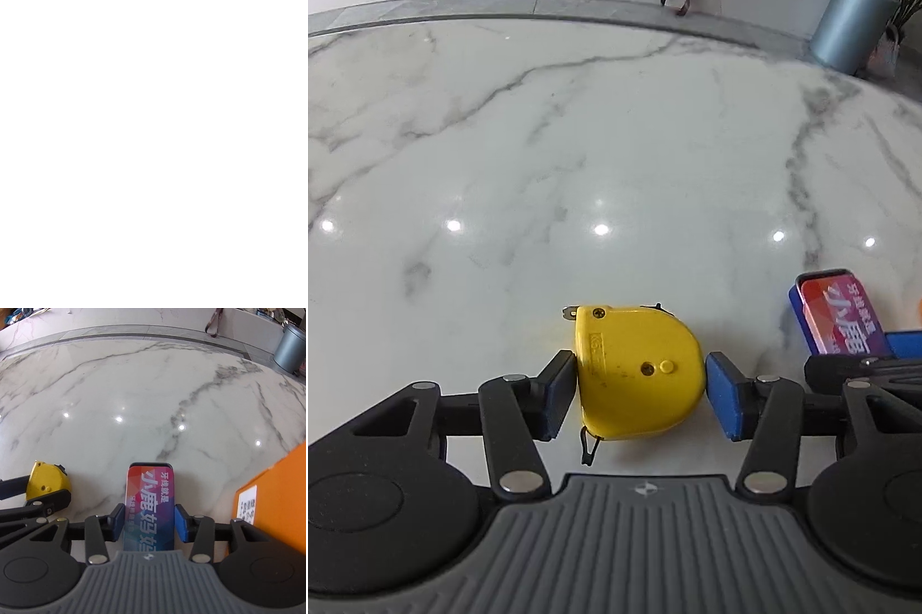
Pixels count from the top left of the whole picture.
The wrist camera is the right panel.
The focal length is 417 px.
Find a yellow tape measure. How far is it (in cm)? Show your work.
Position in the image: (638, 375)
Edges: (630, 306), (646, 437)
Span in the image = sqrt((646 - 630)**2 + (437 - 306)**2) = 132 px
Actual span ~ 5.0 cm
Distance from the camera = focal length * actual span / span in the image = 417 * 5.0 / 132 = 15.8 cm
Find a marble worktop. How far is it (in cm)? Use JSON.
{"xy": [532, 141], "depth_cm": 24.0}
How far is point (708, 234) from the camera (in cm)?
22.8
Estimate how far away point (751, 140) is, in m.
0.286
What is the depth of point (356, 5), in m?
1.073
